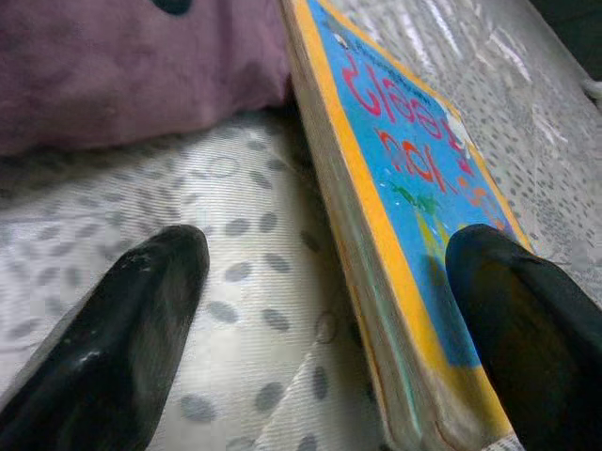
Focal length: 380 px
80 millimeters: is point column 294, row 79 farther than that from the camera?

Yep.

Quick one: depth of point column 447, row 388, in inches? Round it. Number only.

3

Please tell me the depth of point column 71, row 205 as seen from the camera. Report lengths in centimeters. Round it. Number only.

10

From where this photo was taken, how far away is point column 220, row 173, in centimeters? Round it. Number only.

13

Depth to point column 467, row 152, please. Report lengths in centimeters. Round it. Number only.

23

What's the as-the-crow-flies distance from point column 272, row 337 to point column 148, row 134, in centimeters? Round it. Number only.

7

